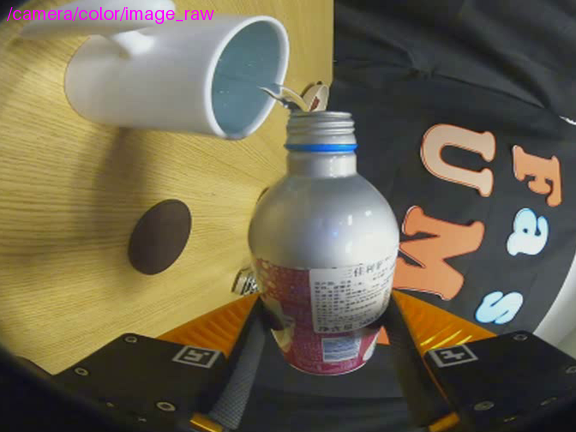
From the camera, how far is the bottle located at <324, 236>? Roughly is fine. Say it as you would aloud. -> four inches
